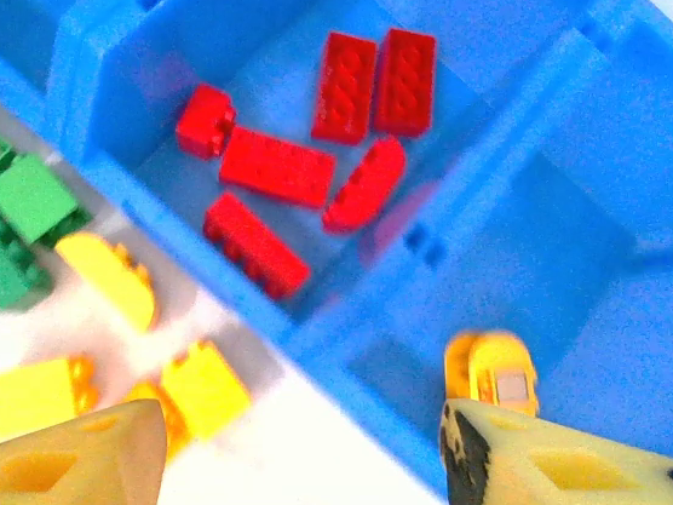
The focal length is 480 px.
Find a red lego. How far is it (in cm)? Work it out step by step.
Location: (270, 264)
Opposite edges: (210, 206), (296, 290)
Apparent span = √((296 − 210)² + (290 − 206)²) = 120 px
Real span ≈ 6.4 cm
Distance from the camera = focal length × real span / apparent span = 480 × 6.4 / 120 = 25.6 cm
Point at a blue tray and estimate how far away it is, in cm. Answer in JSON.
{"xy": [536, 218], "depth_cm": 32.1}
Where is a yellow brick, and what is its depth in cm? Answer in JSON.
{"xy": [178, 437], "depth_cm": 25.2}
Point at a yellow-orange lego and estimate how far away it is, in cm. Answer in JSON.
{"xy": [39, 395], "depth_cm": 22.9}
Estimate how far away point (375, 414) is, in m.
0.228
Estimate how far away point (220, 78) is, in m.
0.288
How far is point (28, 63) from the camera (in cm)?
28.4
